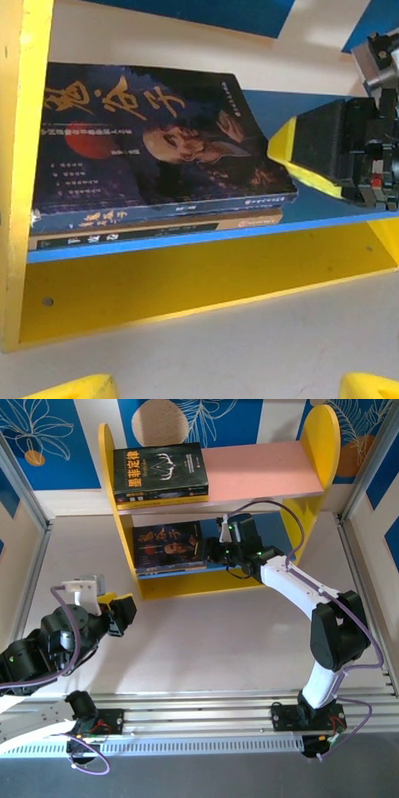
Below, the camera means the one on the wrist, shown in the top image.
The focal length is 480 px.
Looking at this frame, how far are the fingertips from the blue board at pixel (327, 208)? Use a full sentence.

The distance from the fingertips to the blue board at pixel (327, 208) is 0.386 metres.

